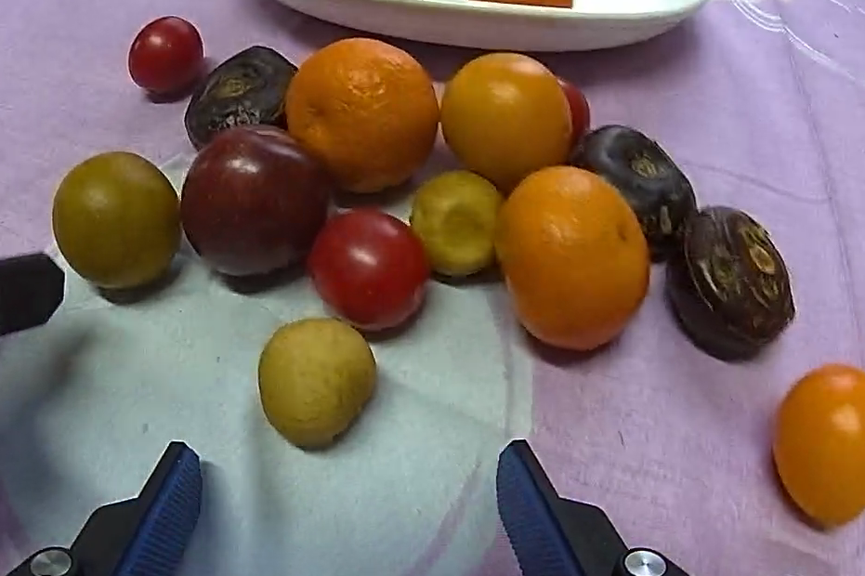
If the orange fruit at x=571, y=245 were pushed sideways until it fit snugly against the small yellow fruit at x=319, y=371, which way would it travel in the photo, left or right?
Answer:
left
Sweeping upward from the bottom border of the picture, would the orange fruit at x=571, y=245 be reached after the small yellow fruit at x=319, y=371?
Answer:
yes
Suppose the small yellow fruit at x=319, y=371 is dragged straight away from the orange fruit at x=571, y=245. Which way does it move in the camera's view, right or left?
Answer:
left
